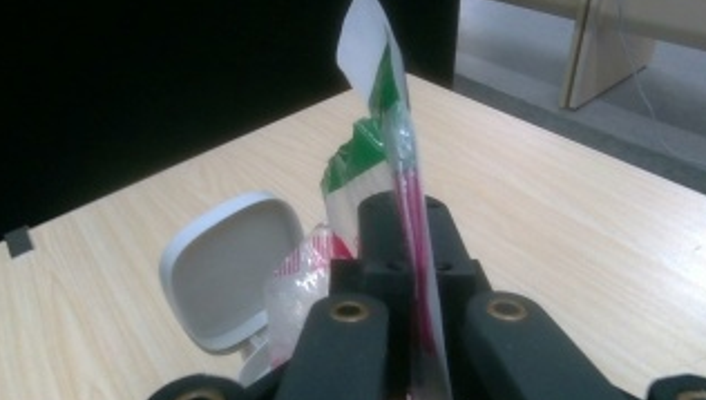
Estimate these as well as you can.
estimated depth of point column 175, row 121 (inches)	43.3
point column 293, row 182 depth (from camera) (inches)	21.2
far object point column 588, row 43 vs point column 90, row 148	point column 588, row 43
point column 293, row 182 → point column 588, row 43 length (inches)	59.1
